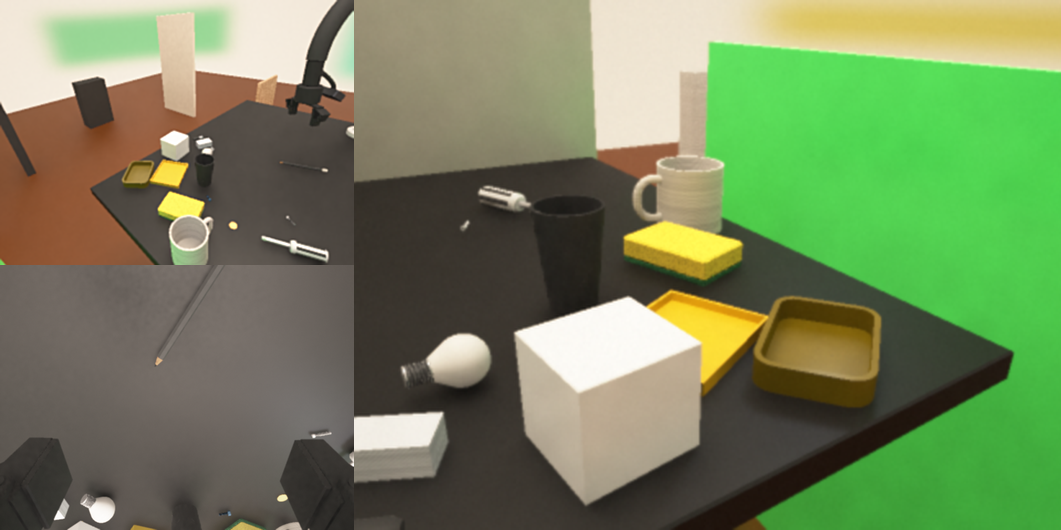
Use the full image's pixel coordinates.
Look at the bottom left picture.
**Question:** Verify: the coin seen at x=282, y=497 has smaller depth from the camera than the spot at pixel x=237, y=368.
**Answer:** No

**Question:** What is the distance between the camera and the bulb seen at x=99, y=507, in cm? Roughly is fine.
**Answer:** 36

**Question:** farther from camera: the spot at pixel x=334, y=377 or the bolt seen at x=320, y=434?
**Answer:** bolt seen at x=320, y=434

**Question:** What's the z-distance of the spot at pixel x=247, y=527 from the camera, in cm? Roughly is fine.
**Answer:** 43

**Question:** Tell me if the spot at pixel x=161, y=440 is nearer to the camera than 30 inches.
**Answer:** Yes

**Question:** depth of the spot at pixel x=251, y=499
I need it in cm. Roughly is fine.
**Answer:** 41

